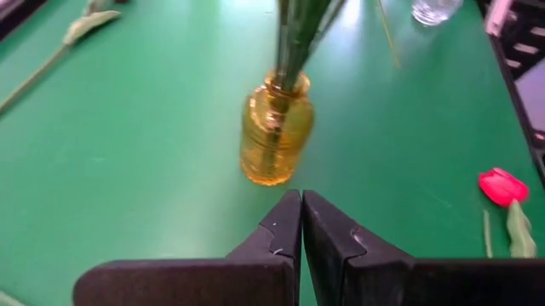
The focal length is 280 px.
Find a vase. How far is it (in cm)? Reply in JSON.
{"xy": [278, 110], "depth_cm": 22.0}
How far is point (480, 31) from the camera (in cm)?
52.6
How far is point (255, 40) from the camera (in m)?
0.42
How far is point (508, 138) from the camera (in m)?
0.39
